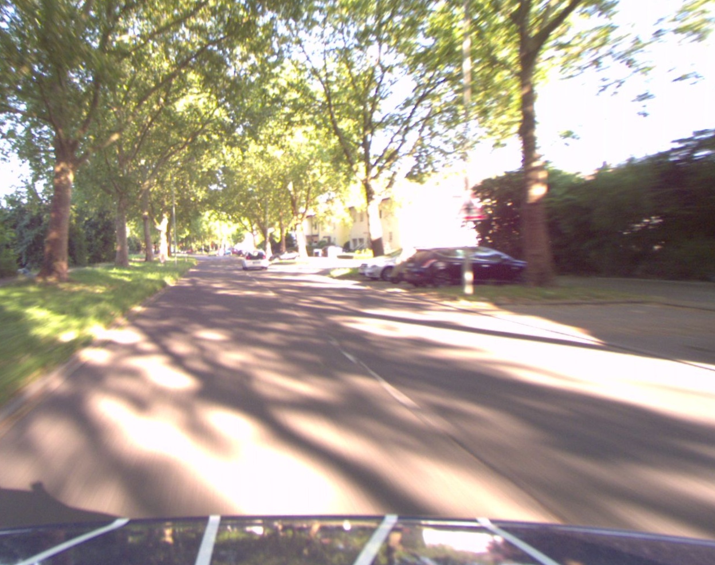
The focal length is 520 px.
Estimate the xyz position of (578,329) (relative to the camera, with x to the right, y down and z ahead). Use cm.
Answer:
(370, 82, 1092)

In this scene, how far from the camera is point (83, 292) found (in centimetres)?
1554

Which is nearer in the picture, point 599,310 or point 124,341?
point 124,341

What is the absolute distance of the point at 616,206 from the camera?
1874 cm

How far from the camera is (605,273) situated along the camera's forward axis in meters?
22.8

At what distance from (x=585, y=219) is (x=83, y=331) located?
19.6 meters

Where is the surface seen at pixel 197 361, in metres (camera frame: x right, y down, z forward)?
(-2.37, 1.17, 7.34)

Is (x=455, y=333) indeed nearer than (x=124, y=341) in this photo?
No

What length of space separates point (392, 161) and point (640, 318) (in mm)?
20687

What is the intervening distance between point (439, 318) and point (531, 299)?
12.0 feet

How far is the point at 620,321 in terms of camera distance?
12.3m

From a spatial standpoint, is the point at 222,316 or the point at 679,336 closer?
the point at 679,336

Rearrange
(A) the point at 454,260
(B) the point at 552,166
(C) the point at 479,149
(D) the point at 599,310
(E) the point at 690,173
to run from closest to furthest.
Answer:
(D) the point at 599,310
(A) the point at 454,260
(E) the point at 690,173
(B) the point at 552,166
(C) the point at 479,149

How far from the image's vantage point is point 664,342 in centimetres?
966

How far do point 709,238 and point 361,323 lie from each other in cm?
1444

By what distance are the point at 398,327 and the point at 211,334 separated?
370 centimetres

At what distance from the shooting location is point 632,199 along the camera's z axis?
58.3 ft

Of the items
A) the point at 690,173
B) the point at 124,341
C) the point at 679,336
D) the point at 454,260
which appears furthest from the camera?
the point at 690,173

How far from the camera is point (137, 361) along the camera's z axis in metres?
7.24

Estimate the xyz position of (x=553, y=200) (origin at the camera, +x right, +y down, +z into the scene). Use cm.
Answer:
(703, -324, 2295)

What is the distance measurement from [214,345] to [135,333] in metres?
2.25

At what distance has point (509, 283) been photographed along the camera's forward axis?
18662mm

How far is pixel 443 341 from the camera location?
950 cm
